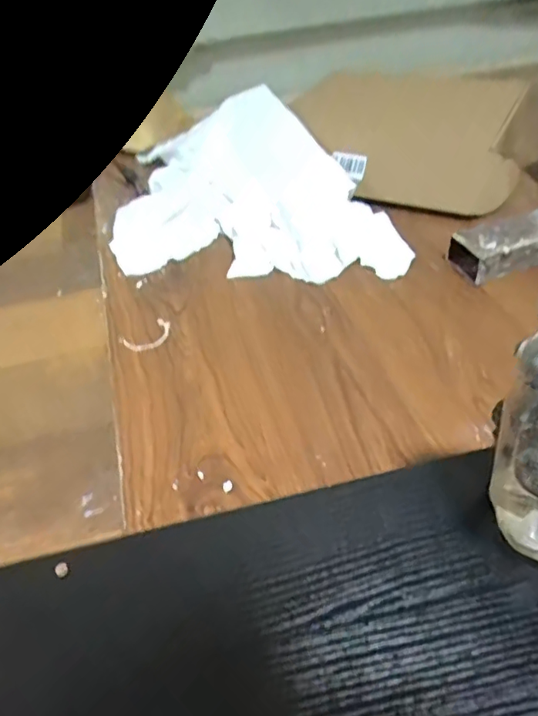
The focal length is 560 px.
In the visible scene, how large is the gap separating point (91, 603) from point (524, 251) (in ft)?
1.830

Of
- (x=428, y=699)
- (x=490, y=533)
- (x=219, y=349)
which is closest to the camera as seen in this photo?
(x=428, y=699)

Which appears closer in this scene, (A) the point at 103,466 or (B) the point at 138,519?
(B) the point at 138,519

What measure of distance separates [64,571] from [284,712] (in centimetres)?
16.2

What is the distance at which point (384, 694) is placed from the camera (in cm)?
29.1

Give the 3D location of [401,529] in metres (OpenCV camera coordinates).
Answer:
(0.084, 0.109, 0.358)

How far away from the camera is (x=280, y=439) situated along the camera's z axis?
0.483 m

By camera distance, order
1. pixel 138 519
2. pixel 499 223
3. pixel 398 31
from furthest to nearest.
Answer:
pixel 398 31
pixel 499 223
pixel 138 519

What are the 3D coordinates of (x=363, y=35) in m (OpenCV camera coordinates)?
(0.241, -0.824, 1.437)

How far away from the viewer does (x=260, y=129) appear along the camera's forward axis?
85.9cm

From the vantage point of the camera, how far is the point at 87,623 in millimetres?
330

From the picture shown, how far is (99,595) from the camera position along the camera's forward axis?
1.119 ft

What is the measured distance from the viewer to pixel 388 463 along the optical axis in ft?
1.521

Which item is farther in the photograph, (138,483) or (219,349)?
(219,349)

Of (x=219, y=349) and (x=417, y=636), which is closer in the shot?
(x=417, y=636)

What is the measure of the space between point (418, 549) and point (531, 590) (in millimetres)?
65

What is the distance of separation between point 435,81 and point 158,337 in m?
0.554

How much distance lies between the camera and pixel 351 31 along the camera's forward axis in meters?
1.466

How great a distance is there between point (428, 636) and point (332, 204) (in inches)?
21.77

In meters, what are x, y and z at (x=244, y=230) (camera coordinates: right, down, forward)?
(-0.031, -0.162, 0.713)

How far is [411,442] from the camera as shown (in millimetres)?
477

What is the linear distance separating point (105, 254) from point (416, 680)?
24.55 inches

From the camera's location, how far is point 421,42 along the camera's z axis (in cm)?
128.9
